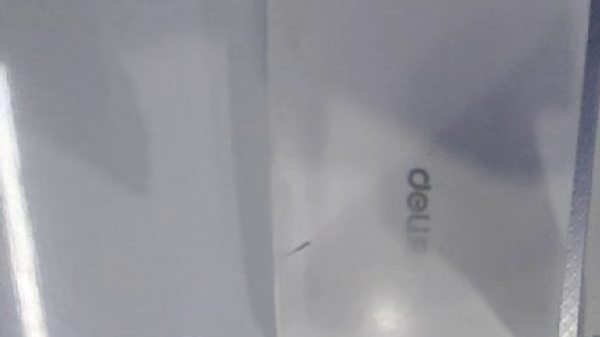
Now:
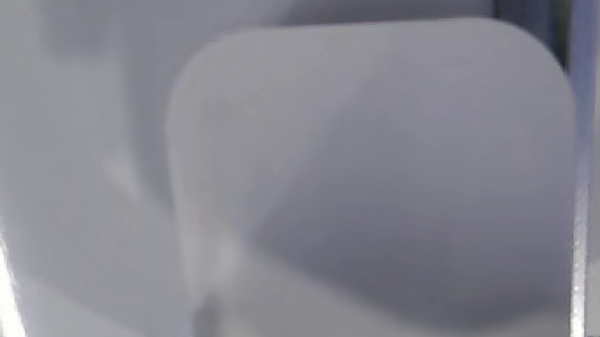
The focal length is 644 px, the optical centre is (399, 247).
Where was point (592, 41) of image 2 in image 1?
out of view
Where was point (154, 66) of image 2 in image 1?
out of view
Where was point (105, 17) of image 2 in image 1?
out of view
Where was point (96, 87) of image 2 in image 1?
out of view
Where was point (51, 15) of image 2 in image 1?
out of view
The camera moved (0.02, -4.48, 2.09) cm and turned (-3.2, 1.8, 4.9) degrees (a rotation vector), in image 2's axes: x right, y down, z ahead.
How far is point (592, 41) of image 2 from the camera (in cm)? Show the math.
Same point in image 1: out of view, so can't triangulate
Depth ~ 12.8 cm
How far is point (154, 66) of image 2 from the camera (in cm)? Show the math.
Same point in image 1: out of view, so can't triangulate
Depth ~ 12.3 cm
